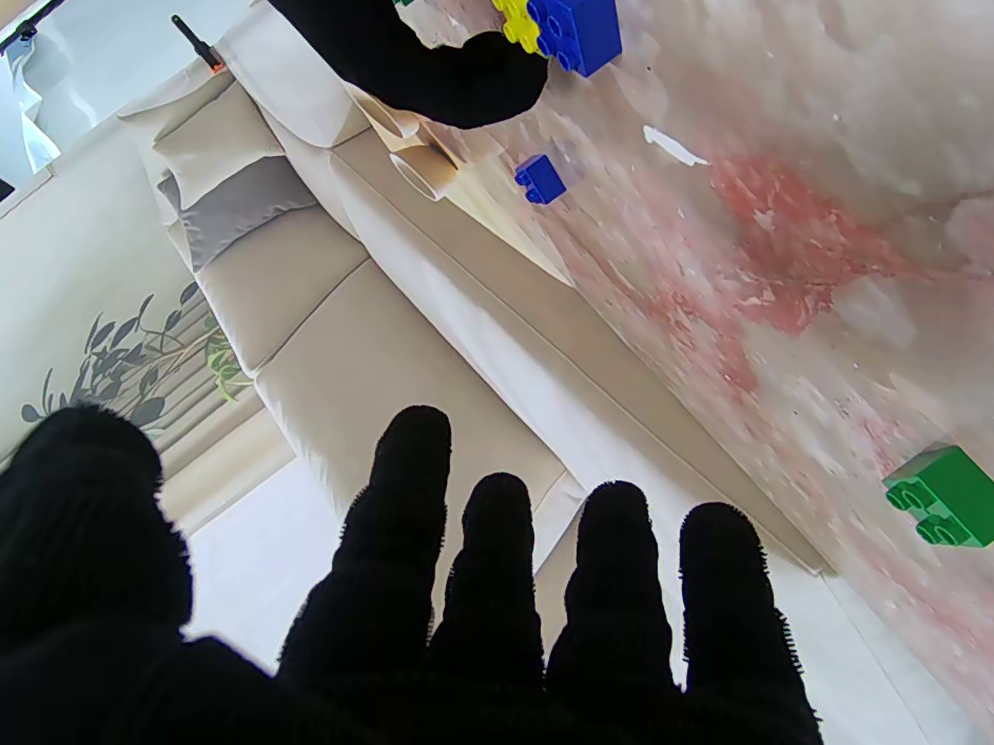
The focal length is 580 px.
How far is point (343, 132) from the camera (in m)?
0.84
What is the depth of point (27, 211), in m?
0.94
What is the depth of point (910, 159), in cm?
15.1
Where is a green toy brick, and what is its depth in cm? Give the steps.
Location: (938, 488)
Edge pixels: (918, 533), (983, 471)
Size in pixels = sqrt((983 - 918)^2 + (533 - 471)^2) = 90 px
Actual size ≈ 3.4 cm
Distance = focal length * actual size / size in pixels = 580 * 3.4 / 90 = 21.9 cm
